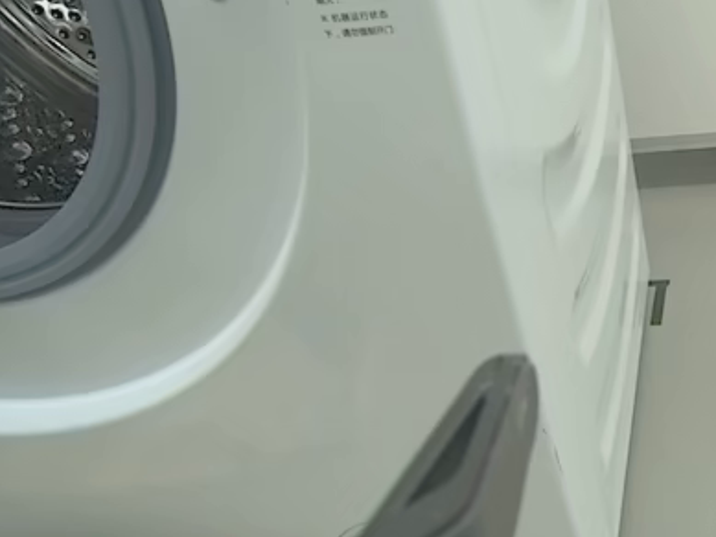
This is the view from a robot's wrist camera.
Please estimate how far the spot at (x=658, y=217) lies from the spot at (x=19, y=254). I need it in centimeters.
74.5
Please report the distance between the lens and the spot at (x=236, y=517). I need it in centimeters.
59.0
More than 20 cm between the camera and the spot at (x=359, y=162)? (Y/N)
Y
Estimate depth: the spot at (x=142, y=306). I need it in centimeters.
53.8
